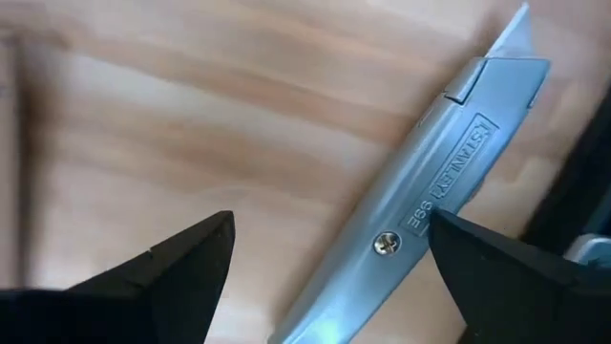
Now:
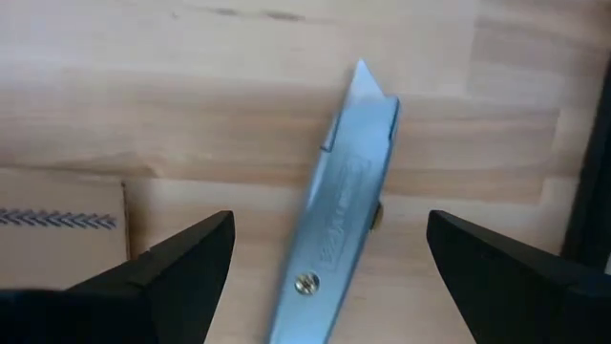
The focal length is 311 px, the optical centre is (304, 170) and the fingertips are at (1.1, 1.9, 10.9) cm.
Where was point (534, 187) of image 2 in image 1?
[515, 165]
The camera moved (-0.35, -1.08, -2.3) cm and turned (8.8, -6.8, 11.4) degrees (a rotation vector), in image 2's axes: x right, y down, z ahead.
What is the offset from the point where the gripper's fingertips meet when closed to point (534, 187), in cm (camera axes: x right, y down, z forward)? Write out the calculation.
Same point in image 1: (515, 165)
Lens distortion: small
Corrected for the turn = (515, 165) rotated by (-8.8, 6.8, -11.4) degrees = (572, 165)
Parallax in x = 572 - 534 = 38 px
Pixels from centre = 572 - 304 = 268 px
Depth = (focal length * move right - pixels from centre * move ahead) / parallax = (311 * (-0.35) - 268 * (-2.3)) / 38 = (-108.85 - (-616.4)) / 38 = 507.55 / 38 = 13.4 cm
Right of the camera ~ 10.1 cm
Down from the camera ~ 0.8 cm
From the fingertips = (right, down, depth) - fingertips = (10.1, 0.8, 13.4) - (1.1, 1.9, 10.9) = (9.0, -1.1, 2.5) cm
Between the fingers? no
